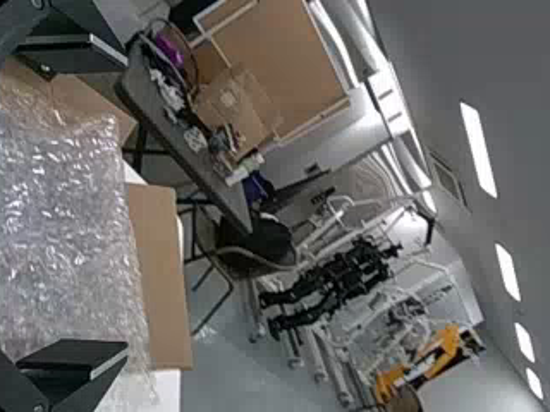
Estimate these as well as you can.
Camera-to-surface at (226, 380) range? ~2.2 m
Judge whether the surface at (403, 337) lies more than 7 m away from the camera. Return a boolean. false
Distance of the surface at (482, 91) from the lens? ~3.3 m
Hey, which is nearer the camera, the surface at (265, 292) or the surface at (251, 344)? the surface at (251, 344)
